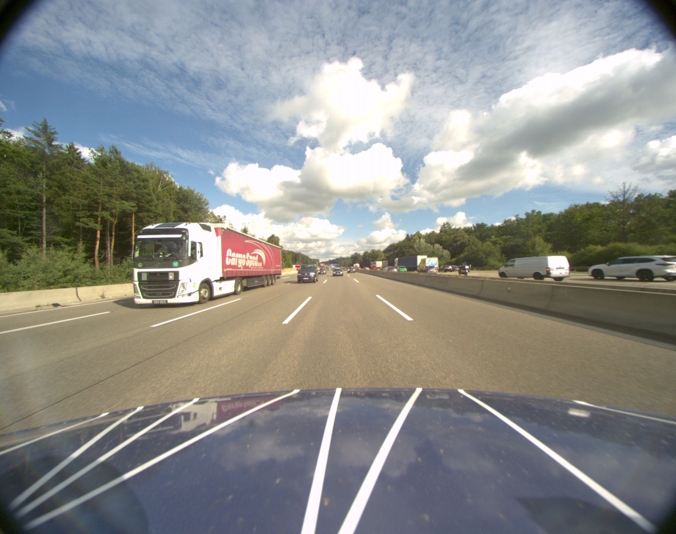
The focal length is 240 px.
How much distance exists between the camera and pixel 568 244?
53413mm

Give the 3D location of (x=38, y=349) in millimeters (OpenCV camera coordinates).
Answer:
(-6874, 1825, 5422)

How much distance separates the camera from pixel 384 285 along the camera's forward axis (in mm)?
19349

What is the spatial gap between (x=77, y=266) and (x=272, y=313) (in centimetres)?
3180

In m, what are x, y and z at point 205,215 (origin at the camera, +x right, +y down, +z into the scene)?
(-40.44, -16.38, 71.85)

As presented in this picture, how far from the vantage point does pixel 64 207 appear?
34673 mm

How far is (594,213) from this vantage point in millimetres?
49295

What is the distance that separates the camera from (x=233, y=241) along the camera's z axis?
1409 centimetres

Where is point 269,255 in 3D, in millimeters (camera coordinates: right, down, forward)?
(-6353, -1334, 21666)

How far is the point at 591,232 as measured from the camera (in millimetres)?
48822

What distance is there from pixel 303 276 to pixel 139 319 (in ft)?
52.5

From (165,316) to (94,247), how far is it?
149ft

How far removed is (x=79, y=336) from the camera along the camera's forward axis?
646 cm

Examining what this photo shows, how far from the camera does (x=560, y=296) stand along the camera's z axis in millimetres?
6801

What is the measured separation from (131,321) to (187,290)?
2.21 m

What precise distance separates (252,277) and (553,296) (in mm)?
17665

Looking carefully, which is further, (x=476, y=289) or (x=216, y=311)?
(x=476, y=289)

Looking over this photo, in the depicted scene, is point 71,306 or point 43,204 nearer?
point 71,306

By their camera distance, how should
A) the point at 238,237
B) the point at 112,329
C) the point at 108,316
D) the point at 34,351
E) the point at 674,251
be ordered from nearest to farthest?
the point at 34,351
the point at 112,329
the point at 108,316
the point at 238,237
the point at 674,251

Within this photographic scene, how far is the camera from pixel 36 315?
9912 millimetres

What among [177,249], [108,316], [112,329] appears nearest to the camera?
[112,329]

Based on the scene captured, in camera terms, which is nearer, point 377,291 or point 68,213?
point 377,291

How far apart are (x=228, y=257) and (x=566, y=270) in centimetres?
2253
